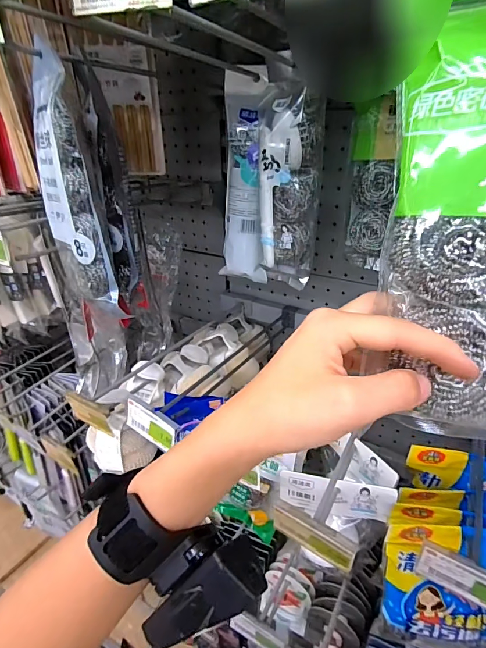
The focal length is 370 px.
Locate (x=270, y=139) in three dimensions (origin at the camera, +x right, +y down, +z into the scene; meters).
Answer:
(0.032, -0.210, 0.423)

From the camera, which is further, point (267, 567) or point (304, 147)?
point (267, 567)

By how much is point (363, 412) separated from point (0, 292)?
2.408 ft

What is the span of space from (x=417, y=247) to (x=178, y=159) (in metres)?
0.694

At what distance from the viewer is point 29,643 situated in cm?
18.9

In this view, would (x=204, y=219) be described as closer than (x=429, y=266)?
No

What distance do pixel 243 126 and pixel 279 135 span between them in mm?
104

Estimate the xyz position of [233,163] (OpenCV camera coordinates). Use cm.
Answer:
(-1.4, -22.9, 52.7)

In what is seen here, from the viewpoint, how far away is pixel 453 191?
0.165 m

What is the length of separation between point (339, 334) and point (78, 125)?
0.324 m

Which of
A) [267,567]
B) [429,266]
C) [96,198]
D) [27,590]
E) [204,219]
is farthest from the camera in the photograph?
[204,219]

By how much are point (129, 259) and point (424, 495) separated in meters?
0.428

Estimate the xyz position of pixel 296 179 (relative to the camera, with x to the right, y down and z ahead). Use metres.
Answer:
(0.063, -0.170, 0.436)

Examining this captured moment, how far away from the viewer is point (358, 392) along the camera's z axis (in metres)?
0.165

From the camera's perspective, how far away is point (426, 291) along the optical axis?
181 mm

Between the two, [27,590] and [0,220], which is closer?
[27,590]

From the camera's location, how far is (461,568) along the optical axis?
0.974 feet

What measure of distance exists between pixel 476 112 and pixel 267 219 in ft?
1.090

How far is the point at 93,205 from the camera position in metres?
0.377

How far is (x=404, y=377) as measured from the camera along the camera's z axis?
170mm

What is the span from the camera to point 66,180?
367 mm

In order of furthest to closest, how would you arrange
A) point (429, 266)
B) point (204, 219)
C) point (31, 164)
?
point (204, 219) → point (31, 164) → point (429, 266)

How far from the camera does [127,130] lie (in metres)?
0.565
